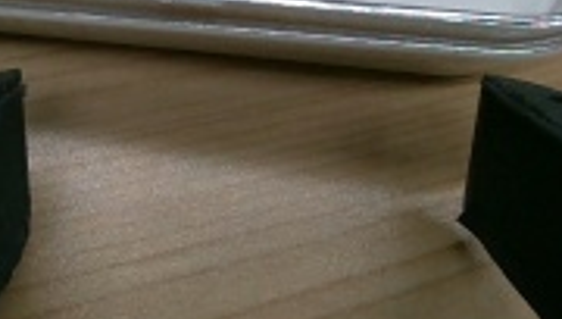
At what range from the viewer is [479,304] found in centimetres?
11.1

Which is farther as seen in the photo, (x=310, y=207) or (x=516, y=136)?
(x=310, y=207)

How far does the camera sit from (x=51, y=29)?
0.335ft

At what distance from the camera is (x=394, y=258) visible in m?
0.111

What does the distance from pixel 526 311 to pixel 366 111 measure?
39 millimetres

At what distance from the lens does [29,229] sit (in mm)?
101

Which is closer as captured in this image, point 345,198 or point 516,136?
point 516,136

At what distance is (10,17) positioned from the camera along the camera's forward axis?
0.096 meters

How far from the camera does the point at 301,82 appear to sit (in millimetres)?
121

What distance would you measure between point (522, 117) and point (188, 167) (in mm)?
51

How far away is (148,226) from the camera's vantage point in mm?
106

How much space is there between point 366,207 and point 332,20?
3.3cm

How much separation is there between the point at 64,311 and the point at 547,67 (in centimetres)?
9.6

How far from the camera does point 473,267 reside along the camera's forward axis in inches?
4.45

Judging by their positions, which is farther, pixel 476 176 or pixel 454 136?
pixel 454 136

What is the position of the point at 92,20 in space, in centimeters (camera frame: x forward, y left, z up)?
(9.7, 2.8, 2.1)

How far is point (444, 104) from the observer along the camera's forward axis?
0.124 meters

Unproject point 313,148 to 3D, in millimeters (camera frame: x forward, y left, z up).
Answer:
(116, -5, 2)

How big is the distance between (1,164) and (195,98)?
0.044 meters

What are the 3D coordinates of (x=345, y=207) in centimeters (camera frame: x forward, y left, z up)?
(11.3, -1.0, -0.7)

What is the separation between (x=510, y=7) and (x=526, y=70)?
1.2cm
